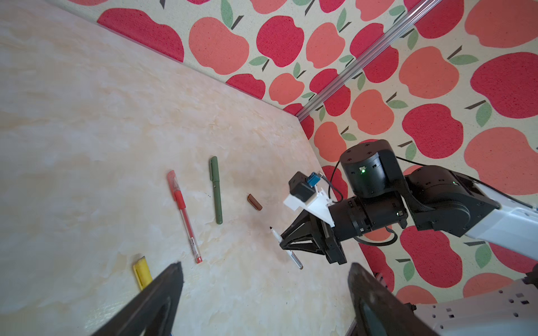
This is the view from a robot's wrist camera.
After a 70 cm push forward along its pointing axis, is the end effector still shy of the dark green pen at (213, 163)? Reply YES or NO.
NO.

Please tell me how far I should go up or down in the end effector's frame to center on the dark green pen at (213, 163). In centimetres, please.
Down 9 cm.

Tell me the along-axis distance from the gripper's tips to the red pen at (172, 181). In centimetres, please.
Approximately 21 cm.

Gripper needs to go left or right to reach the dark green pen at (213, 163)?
Left.

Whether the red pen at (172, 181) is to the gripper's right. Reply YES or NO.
NO.

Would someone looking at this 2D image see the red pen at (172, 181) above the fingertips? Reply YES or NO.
YES.

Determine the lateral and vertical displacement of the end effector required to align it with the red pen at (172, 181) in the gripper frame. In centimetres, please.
Left 16 cm, down 8 cm.

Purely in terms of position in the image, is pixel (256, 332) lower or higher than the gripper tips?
Lower.

